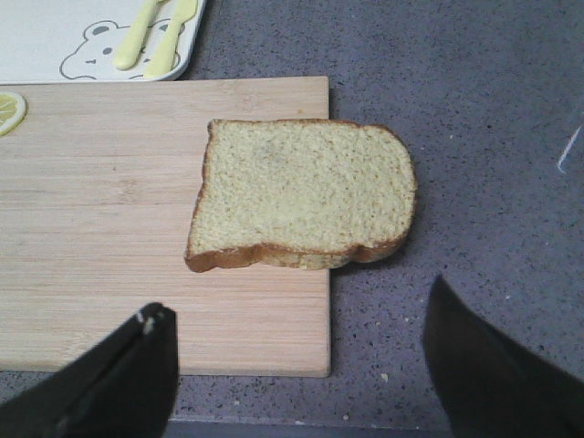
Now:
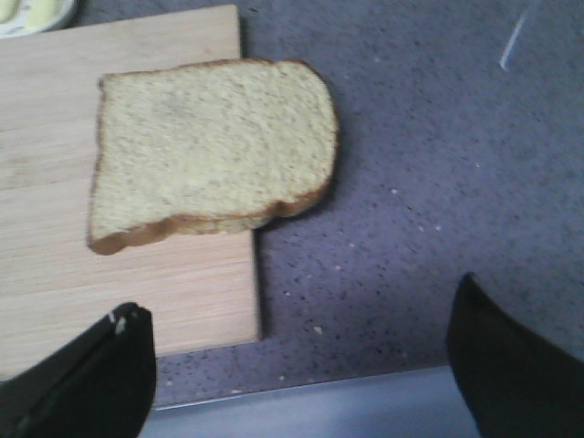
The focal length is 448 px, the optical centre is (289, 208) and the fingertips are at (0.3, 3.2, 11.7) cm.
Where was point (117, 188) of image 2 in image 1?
[216, 213]
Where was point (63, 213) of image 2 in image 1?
[163, 230]
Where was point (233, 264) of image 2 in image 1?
[309, 297]
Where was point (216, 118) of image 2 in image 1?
[307, 166]
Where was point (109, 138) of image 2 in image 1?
[213, 171]
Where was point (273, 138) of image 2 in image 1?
[357, 189]
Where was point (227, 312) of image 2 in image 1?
[300, 341]
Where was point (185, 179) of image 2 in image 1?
[276, 214]
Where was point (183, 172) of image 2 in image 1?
[275, 207]
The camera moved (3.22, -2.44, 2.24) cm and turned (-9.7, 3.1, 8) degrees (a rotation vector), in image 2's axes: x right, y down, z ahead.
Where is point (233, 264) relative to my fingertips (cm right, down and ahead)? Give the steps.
In image 1: (309, 297)
Lens distortion: small
Corrected for the turn = (309, 297) rotated by (9.7, -3.1, -8) degrees = (291, 218)
Parallax in x = 291 - 233 = 58 px
Pixels from centre = 291 - 289 = 2 px
Depth = (focal length * move right - pixels from centre * move ahead) / parallax = (448 * 3.22 - 2 * 2.24) / 58 = (1442.56 - 4.48) / 58 = 1438.08 / 58 = 24.8 cm
Right of the camera = (x - centre x) * depth / focal length = (233 - 289) * 24.8 / 448 = -3.1 cm
Down from the camera = (y - centre y) * depth / focal length = (264 - 208) * 24.8 / 448 = 3.1 cm
Offset = (right, down, depth) - fingertips = (-3.1, 3.1, 24.8) - (0.3, 3.2, 11.7) = (-3.4, -0.1, 13.1) cm
Between the fingers? no
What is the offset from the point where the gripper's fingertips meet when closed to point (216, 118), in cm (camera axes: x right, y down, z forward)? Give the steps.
In image 1: (307, 166)
Lens distortion: small
Corrected for the turn = (307, 166) rotated by (9.7, -3.1, -8) degrees = (271, 87)
Parallax in x = 271 - 216 = 55 px
Pixels from centre = 271 - 289 = -18 px
Depth = (focal length * move right - pixels from centre * move ahead) / parallax = (448 * 3.22 - (-18) * 2.24) / 55 = (1442.56 - (-40.32)) / 55 = 1482.88 / 55 = 27.0 cm
Right of the camera = (x - centre x) * depth / focal length = (216 - 289) * 27.0 / 448 = -4.4 cm
Down from the camera = (y - centre y) * depth / focal length = (118 - 208) * 27.0 / 448 = -5.4 cm
Offset = (right, down, depth) - fingertips = (-4.4, -5.4, 27.0) - (0.3, 3.2, 11.7) = (-4.7, -8.6, 15.3) cm
Between the fingers? no
